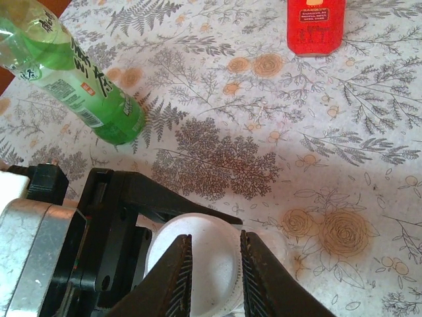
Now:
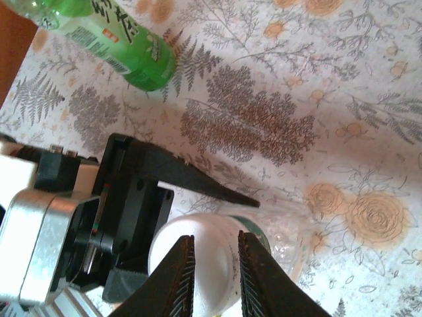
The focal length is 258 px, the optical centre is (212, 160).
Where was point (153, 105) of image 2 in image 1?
[122, 157]
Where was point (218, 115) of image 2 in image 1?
[188, 161]
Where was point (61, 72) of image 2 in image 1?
[22, 135]
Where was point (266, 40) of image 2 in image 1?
[225, 96]
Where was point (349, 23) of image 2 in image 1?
[290, 81]
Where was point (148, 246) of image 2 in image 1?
[129, 282]
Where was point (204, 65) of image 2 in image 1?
[172, 119]
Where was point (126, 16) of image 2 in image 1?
[103, 75]
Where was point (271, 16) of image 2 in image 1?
[227, 79]
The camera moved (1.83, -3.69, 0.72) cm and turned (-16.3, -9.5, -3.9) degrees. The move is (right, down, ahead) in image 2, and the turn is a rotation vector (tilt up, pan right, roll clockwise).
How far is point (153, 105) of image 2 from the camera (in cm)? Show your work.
In image 1: (122, 157)
Lens distortion: small
With the camera's turn undone = (122, 157) rotated by (16.3, 9.5, 3.9) degrees = (168, 78)
Disparity in y = 78 - 105 = -27 px
Pixels from centre = 78 - 160 = -82 px
Depth = (focal length · move down - pixels from centre · move ahead) / disparity = (258 · (-3.69) - (-82) · 0.72) / (-27) = (-952.02 - (-59.04)) / (-27) = -892.98 / (-27) = 33.1 cm
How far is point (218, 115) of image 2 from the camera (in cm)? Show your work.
In image 1: (188, 161)
Lens distortion: small
With the camera's turn undone = (188, 161) rotated by (16.3, 9.5, 3.9) degrees = (234, 85)
Disparity in y = 85 - 115 = -30 px
Pixels from centre = 85 - 160 = -75 px
Depth = (focal length · move down - pixels from centre · move ahead) / disparity = (258 · (-3.69) - (-75) · 0.72) / (-30) = (-952.02 - (-54)) / (-30) = -898.02 / (-30) = 29.9 cm
